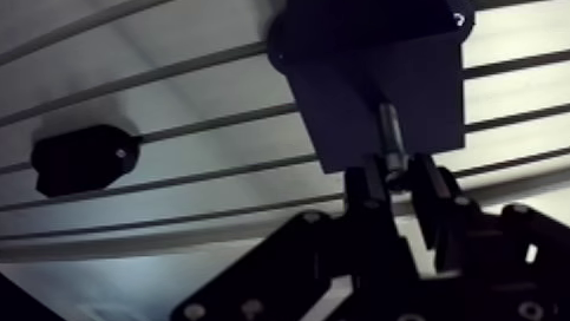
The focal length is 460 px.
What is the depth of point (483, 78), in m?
0.280
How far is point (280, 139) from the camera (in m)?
0.317
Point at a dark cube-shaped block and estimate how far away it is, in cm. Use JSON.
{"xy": [373, 54], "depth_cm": 18.3}
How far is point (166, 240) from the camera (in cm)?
40.7
